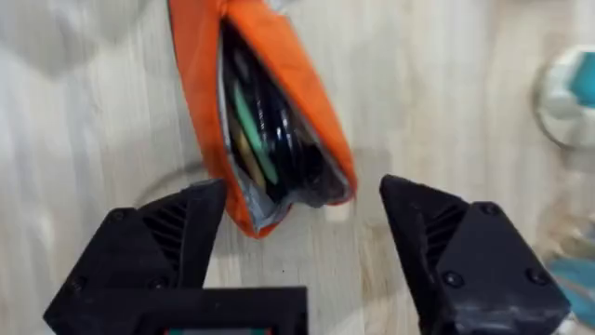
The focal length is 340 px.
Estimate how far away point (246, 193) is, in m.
0.255
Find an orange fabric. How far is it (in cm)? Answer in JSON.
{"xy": [263, 27], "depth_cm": 21.7}
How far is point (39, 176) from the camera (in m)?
0.295
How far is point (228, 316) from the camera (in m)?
0.092
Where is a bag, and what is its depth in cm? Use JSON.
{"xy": [273, 143], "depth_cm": 27.4}
